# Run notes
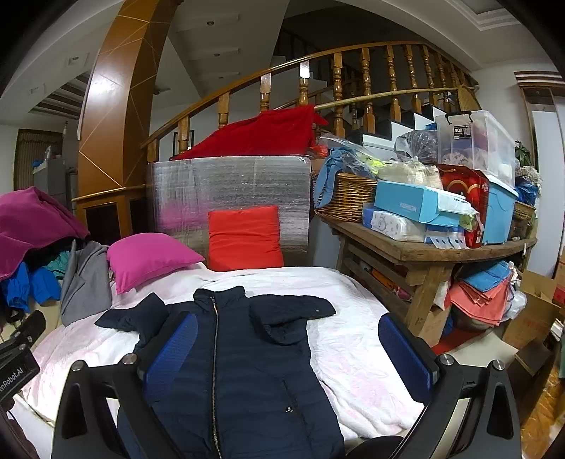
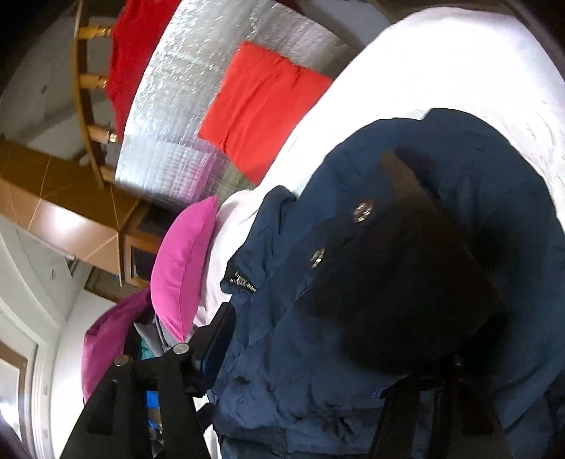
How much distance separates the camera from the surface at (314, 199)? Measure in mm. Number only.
206
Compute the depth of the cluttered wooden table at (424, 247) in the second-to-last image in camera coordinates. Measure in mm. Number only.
616
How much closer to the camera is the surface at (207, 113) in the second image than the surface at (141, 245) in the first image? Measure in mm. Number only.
108
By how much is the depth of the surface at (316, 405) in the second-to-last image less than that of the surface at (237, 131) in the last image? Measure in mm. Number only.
257
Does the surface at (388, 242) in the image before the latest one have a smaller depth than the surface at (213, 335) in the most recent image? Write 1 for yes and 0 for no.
0
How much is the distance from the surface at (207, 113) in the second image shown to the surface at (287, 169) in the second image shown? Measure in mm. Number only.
527
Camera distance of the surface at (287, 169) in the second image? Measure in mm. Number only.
411
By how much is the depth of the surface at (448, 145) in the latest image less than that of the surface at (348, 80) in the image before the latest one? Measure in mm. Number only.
2246
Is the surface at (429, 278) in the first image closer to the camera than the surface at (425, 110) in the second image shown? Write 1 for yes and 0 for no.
0
